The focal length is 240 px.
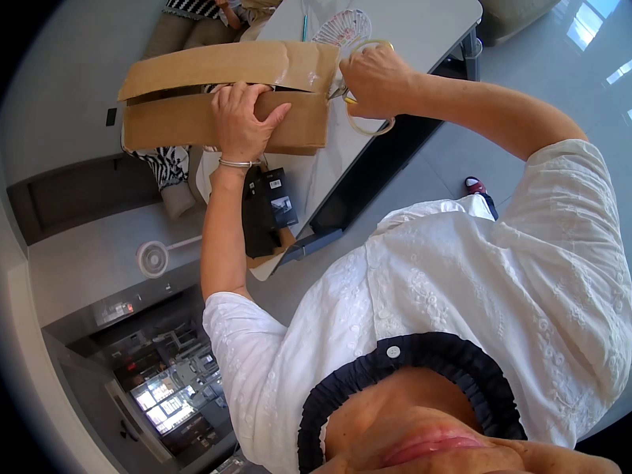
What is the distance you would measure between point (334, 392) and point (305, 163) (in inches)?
26.68

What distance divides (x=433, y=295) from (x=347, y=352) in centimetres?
8.5

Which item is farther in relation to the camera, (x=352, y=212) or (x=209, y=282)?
(x=352, y=212)

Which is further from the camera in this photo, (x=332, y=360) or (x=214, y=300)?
(x=214, y=300)

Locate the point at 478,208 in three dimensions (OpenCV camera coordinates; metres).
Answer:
(0.263, -0.048, 0.330)

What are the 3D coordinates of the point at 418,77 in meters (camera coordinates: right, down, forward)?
(0.100, -0.167, 0.194)

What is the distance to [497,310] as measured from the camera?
121 millimetres

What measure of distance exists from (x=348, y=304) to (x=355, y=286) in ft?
0.084

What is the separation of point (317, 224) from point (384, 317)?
3.963 feet

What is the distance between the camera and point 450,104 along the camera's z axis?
0.181 meters

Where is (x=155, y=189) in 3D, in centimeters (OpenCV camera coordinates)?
(-151.6, -43.9, 187.6)

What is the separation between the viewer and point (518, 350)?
9.5 cm

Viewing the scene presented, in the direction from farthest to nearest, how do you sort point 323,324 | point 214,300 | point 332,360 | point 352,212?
1. point 352,212
2. point 214,300
3. point 323,324
4. point 332,360

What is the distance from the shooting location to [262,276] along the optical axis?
1.036m

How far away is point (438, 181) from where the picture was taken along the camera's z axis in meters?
1.127

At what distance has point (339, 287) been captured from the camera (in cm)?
25.5

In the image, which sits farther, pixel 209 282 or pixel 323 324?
pixel 209 282

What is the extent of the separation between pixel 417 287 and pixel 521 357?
0.108 m

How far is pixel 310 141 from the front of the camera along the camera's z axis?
0.328 metres

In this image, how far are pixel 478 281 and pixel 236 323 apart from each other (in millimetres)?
260

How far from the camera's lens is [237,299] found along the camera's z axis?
0.303 metres

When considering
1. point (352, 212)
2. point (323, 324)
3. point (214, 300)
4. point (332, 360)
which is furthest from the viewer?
point (352, 212)

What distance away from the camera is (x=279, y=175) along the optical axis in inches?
28.31
